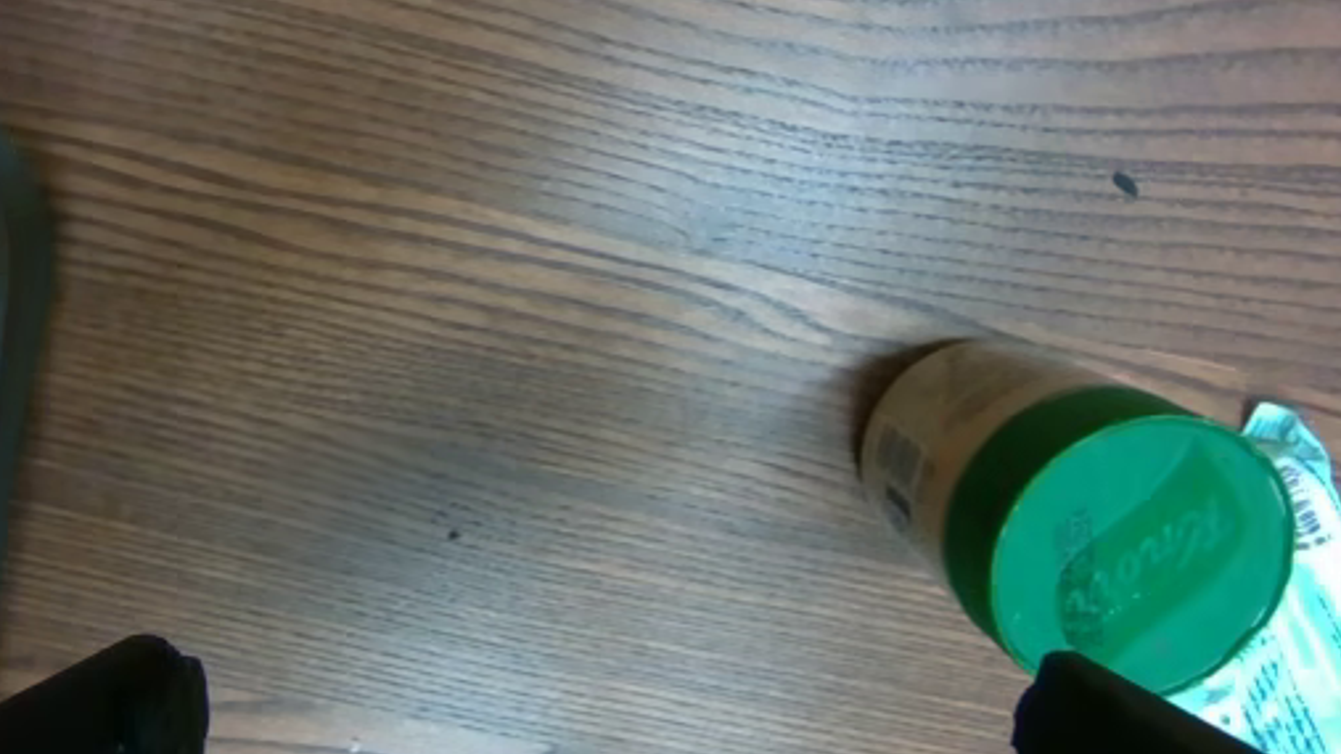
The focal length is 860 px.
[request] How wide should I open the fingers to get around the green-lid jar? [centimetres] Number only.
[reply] 6.3
